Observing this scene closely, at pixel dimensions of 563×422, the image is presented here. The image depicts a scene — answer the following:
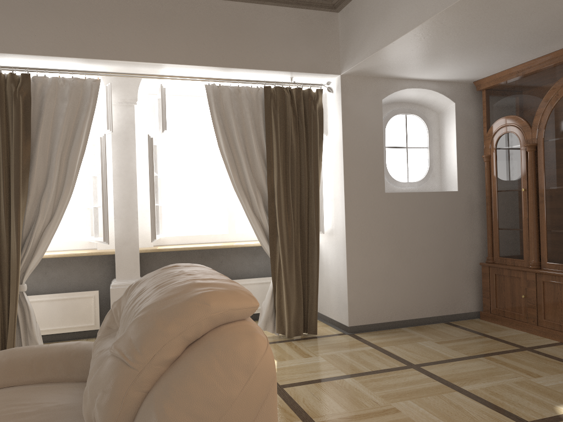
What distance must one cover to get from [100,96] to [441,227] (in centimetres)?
344

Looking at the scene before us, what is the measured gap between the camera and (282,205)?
419 centimetres

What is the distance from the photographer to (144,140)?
4.66 m

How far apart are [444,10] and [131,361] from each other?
2714 mm

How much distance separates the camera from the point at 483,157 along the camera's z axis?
482 centimetres

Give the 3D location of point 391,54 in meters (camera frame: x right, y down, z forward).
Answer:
(0.85, -1.22, 3.78)

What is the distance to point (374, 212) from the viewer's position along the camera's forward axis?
443cm

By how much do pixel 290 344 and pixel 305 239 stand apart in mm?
922

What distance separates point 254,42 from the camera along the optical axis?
161 inches

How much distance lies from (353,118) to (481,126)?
141 centimetres

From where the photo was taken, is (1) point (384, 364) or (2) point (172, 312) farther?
(1) point (384, 364)

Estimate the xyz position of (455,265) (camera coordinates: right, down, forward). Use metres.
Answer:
(1.68, 0.53, 4.70)

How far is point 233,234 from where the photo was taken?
5.04m

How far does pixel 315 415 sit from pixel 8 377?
4.97ft

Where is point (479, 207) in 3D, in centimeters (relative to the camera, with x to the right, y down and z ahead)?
(195, -4, 480)

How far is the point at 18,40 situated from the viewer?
11.5ft

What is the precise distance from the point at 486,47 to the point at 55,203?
139 inches

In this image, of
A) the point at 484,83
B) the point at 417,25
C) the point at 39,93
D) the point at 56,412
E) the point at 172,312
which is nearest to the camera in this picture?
the point at 172,312

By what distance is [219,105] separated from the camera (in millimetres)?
4179

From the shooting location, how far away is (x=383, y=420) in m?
2.54

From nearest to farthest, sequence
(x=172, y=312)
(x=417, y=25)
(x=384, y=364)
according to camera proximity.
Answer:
1. (x=172, y=312)
2. (x=417, y=25)
3. (x=384, y=364)

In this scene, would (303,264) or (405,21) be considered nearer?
(405,21)

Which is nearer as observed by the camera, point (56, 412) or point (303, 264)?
point (56, 412)
